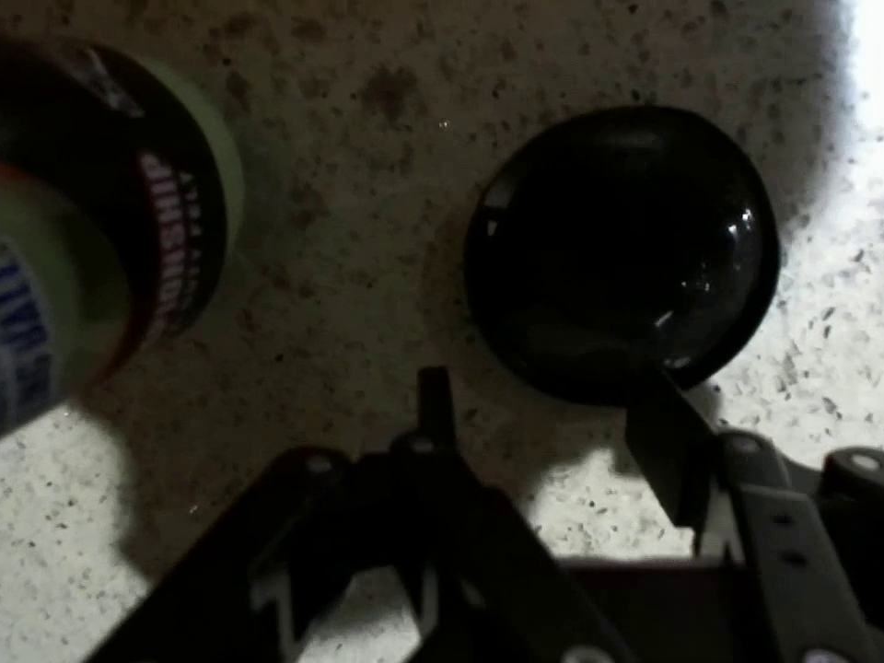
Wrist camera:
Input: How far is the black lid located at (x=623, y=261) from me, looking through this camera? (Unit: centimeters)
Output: Approx. 16.0cm
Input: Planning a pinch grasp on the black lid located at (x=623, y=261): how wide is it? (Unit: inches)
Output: Approx. 2.9in
